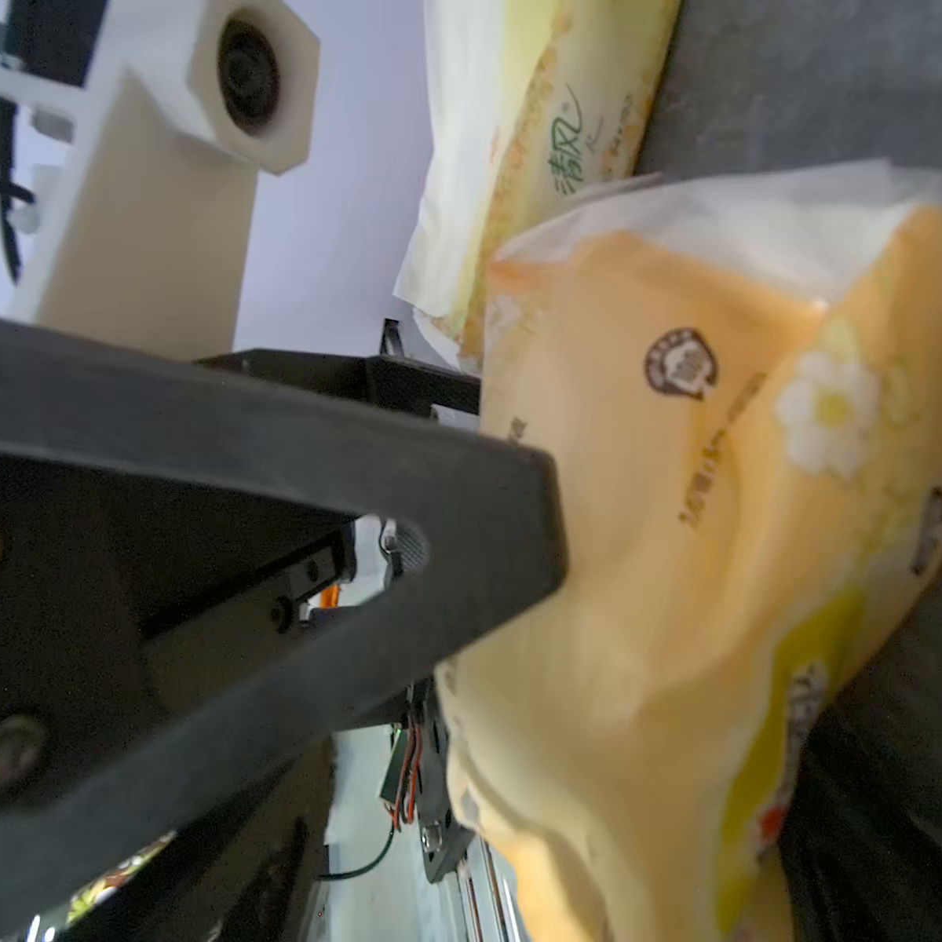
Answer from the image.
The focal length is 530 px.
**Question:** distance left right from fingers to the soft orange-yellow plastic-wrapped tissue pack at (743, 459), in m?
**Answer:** About 0.022 m right.

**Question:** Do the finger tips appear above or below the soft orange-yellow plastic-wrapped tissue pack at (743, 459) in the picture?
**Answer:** In the picture, the finger tips are below the soft orange-yellow plastic-wrapped tissue pack at (743, 459).

